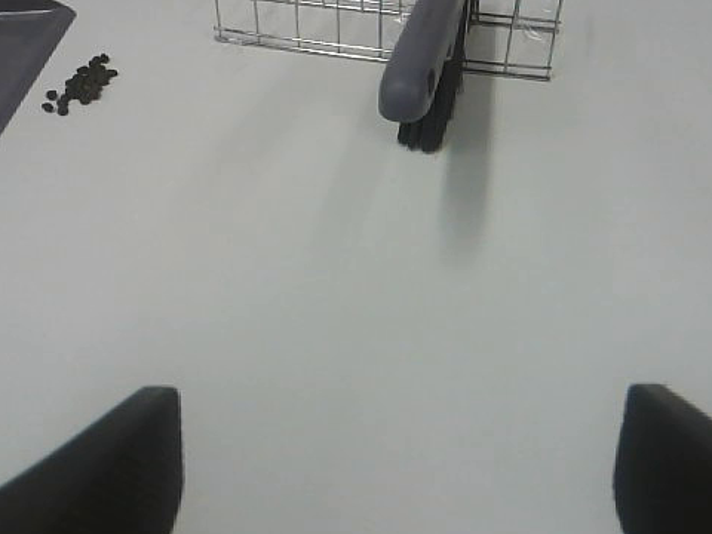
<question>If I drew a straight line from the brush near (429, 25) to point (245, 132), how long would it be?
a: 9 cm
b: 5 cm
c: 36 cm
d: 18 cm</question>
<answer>d: 18 cm</answer>
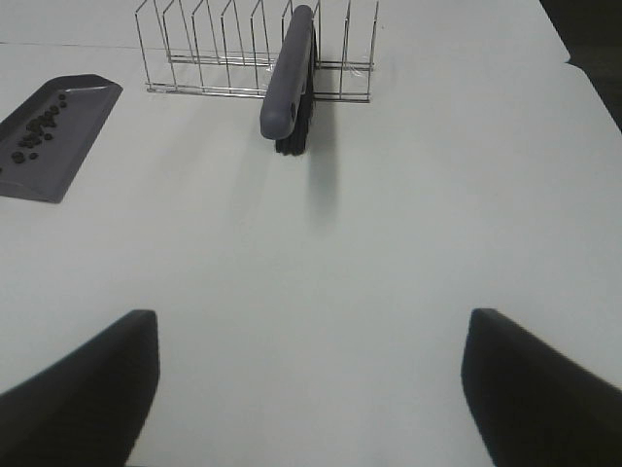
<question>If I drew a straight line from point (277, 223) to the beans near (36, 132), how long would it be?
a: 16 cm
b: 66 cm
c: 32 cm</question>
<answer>c: 32 cm</answer>
